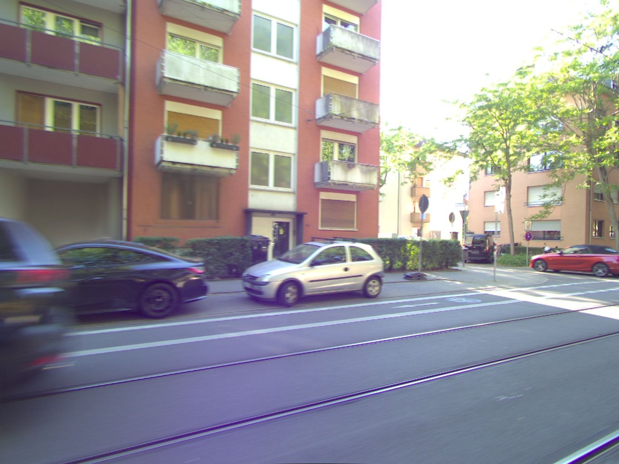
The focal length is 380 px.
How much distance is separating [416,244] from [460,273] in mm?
2248

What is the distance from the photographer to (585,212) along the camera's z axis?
1158 inches

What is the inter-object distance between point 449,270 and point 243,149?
9830mm

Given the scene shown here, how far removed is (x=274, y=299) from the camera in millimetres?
8896

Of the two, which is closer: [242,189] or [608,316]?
[608,316]

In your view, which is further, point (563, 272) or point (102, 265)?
point (563, 272)

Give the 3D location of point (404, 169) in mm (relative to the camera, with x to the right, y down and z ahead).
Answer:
(10942, -6914, 43380)

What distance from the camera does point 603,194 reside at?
2711 cm

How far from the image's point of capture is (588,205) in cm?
2974

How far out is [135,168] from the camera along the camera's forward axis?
13627 millimetres

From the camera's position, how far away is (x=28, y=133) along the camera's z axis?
38.1 ft

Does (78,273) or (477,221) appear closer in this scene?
(78,273)

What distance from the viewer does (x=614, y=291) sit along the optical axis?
10.8m

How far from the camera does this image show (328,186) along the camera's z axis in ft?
57.7

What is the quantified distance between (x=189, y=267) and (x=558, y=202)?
1282 inches

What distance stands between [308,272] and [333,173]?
26.2 ft

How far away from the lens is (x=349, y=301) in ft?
29.5

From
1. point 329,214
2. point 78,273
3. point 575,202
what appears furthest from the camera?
point 575,202

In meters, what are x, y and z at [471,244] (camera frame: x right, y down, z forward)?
(11.71, 0.84, 27.08)

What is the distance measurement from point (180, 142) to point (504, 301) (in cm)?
1099

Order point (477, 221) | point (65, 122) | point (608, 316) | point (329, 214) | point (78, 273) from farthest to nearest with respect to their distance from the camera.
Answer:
point (477, 221)
point (329, 214)
point (65, 122)
point (608, 316)
point (78, 273)

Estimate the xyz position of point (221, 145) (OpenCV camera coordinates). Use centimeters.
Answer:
(-317, -299, 1387)

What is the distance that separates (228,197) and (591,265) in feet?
54.0
